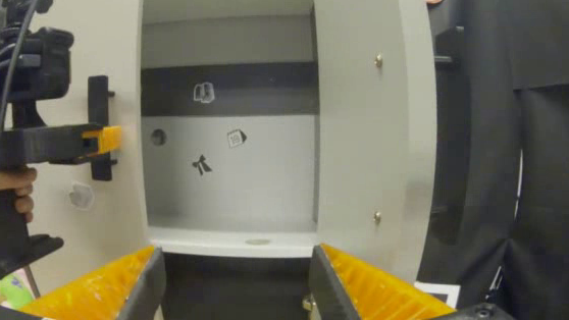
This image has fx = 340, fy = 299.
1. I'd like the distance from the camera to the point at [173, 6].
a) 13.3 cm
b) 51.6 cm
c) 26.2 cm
b
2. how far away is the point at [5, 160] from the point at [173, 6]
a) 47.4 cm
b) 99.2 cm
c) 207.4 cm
a
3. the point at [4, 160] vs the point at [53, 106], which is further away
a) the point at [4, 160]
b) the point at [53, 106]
b
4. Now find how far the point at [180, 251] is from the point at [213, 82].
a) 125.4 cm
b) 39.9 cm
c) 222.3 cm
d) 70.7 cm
b
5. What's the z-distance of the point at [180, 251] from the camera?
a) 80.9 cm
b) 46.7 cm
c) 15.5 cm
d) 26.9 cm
b
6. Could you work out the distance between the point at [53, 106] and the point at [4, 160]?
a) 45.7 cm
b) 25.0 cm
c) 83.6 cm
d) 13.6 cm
b
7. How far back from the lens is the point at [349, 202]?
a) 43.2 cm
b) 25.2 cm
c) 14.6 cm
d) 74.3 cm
b
